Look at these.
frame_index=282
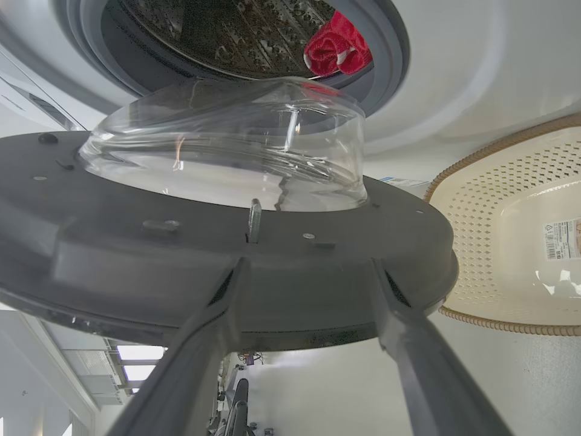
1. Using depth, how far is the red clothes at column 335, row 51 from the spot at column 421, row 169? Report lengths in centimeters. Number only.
28.0
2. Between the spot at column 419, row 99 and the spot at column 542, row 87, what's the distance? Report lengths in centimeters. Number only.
11.8
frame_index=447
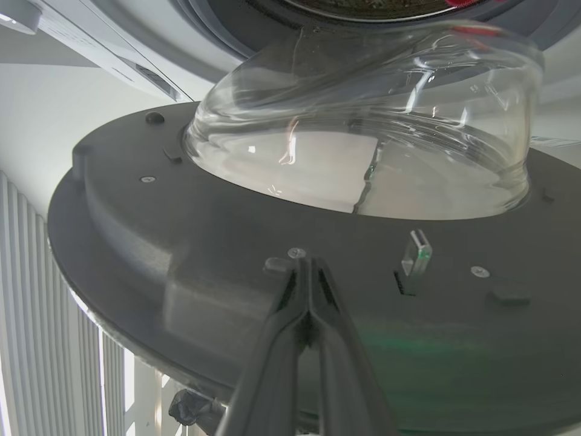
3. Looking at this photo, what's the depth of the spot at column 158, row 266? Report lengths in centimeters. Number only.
12.5
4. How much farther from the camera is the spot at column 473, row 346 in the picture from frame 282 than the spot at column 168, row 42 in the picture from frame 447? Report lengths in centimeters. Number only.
22.0
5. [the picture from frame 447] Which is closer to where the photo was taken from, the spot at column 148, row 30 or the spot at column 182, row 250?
spot at column 182, row 250
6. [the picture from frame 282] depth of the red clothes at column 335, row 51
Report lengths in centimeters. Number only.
40.3
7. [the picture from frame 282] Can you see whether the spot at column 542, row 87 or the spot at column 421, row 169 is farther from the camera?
spot at column 421, row 169
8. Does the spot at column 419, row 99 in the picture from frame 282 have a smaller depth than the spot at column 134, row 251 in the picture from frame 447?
nope
